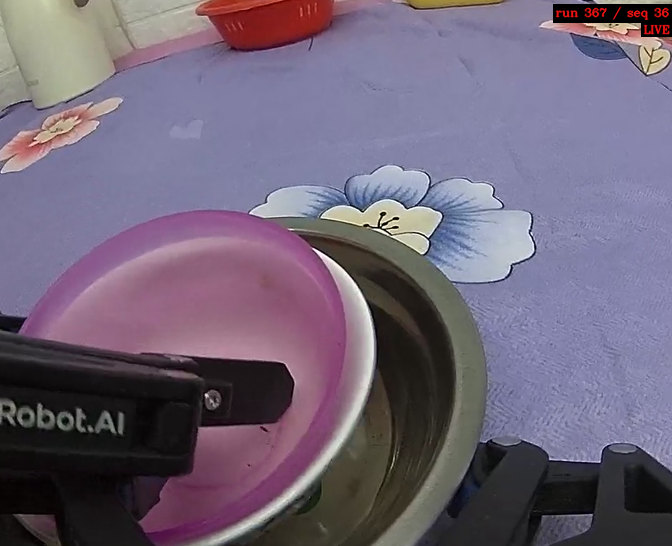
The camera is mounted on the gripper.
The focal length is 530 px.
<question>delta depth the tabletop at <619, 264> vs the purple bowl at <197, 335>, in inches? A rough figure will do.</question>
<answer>approx. 2 in</answer>
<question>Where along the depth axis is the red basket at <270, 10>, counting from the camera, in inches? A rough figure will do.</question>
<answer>approx. 21 in</answer>
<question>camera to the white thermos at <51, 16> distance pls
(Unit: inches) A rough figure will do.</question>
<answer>approx. 22 in</answer>
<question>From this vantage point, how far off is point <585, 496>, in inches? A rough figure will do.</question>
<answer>approx. 3 in</answer>
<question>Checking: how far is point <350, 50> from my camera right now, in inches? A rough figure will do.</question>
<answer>approx. 20 in</answer>
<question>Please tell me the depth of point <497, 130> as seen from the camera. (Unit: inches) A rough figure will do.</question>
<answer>approx. 12 in</answer>
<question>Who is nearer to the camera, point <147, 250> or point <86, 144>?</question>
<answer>point <147, 250></answer>
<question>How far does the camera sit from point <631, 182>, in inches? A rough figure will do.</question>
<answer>approx. 10 in</answer>
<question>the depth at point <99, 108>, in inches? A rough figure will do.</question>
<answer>approx. 21 in</answer>
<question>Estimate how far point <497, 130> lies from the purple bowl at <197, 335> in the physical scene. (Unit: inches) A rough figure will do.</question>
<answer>approx. 9 in</answer>
